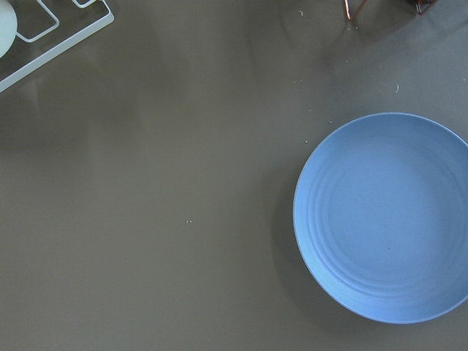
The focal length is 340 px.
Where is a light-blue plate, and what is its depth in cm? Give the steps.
Location: (387, 219)
Edges: (380, 113), (380, 321)
Size in pixels = 321 - 113 = 208 px
Actual size: about 22.5 cm
Distance from the camera = focal length * actual size / size in pixels = 340 * 22.5 / 208 = 36.8 cm
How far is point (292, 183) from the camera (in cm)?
39.6
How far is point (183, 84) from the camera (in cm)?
40.3
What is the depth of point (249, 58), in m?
0.408
